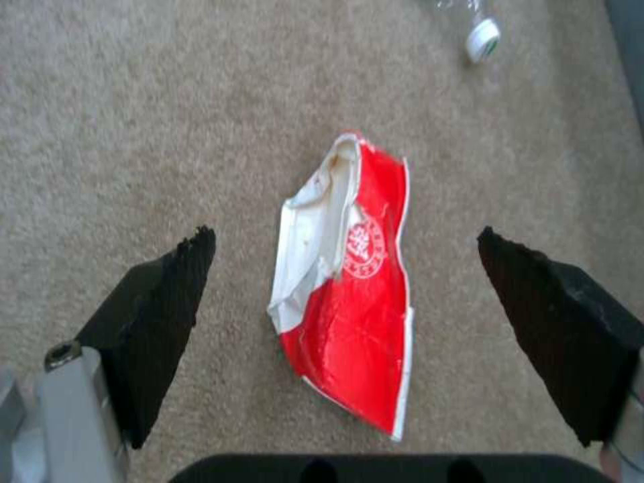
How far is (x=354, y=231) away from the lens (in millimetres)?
221

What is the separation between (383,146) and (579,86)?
333 millimetres

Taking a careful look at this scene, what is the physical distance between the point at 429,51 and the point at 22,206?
369 mm

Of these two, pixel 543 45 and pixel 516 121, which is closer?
pixel 516 121

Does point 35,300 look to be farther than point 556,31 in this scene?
No

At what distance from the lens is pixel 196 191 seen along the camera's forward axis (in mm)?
235

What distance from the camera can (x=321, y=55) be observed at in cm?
30.9

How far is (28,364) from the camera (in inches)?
6.86

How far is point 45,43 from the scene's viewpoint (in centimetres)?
23.4

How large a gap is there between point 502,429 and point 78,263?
0.30m

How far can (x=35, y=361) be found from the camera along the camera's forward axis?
176mm

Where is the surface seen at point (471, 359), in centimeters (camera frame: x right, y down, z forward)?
(11.6, 6.9, 25.4)

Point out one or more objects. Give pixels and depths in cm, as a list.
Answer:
- red snack packet [349,289]: 21.0 cm

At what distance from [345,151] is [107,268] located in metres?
0.17

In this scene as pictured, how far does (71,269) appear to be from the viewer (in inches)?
7.64

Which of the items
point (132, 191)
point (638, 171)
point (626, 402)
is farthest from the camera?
point (638, 171)

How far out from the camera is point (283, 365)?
21.5 centimetres

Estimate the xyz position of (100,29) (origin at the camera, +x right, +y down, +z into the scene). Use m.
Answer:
(-0.174, -0.124, 0.250)
